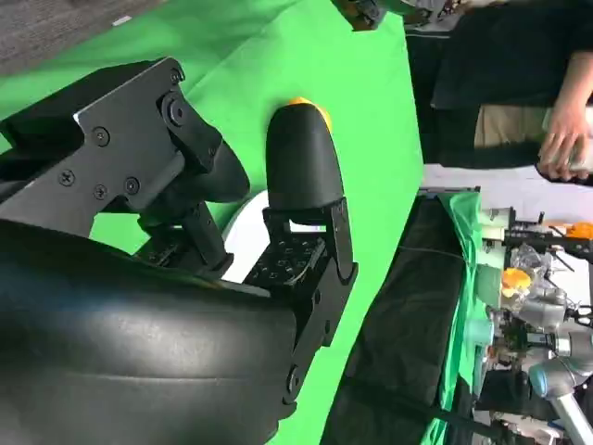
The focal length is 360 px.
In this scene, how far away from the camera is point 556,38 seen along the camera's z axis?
2.704 feet

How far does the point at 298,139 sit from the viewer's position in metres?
0.13
